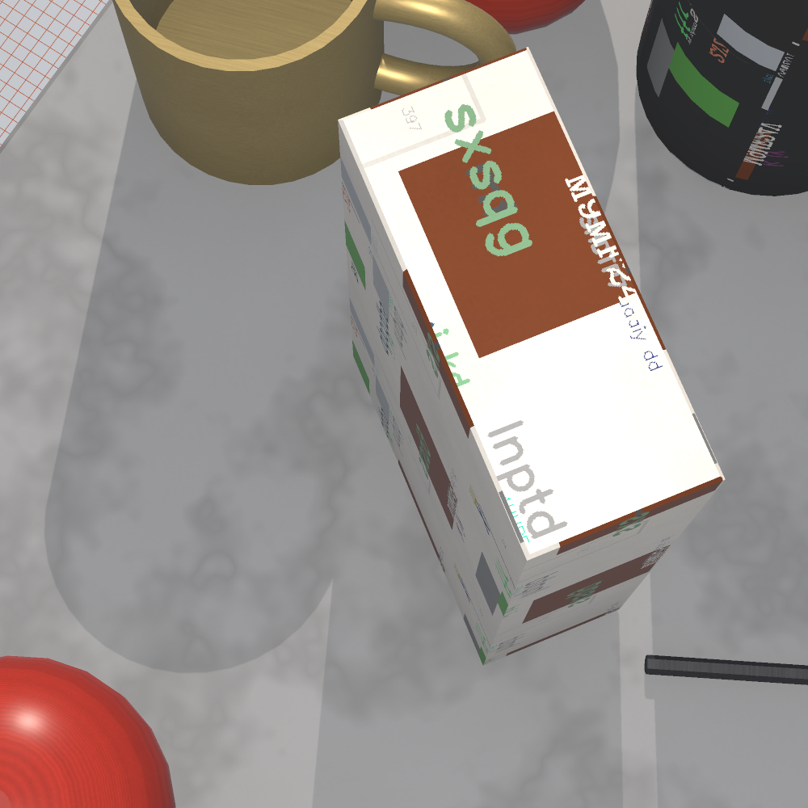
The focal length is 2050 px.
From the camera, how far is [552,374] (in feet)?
1.23

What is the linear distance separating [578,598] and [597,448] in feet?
0.34

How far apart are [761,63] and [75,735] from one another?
22.4cm

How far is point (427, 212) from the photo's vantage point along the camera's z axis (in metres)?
0.38

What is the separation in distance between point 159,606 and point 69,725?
0.243 ft

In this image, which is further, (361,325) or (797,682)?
(797,682)

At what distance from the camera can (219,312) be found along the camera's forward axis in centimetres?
56.1

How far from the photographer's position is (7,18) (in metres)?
1.37

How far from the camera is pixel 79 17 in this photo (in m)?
1.37

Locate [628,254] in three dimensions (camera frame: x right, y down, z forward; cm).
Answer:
(6.2, -4.1, 56.6)

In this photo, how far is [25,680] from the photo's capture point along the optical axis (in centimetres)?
48.0

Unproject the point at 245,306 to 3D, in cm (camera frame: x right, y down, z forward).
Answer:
(-4.3, -2.7, 56.2)

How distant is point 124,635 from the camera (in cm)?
54.1

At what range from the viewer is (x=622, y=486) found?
37.0 centimetres

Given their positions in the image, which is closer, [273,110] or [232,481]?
[273,110]

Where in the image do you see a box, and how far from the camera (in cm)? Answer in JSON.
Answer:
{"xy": [513, 356], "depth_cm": 37.6}

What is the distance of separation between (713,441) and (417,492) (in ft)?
0.28

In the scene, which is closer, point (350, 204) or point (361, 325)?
point (350, 204)
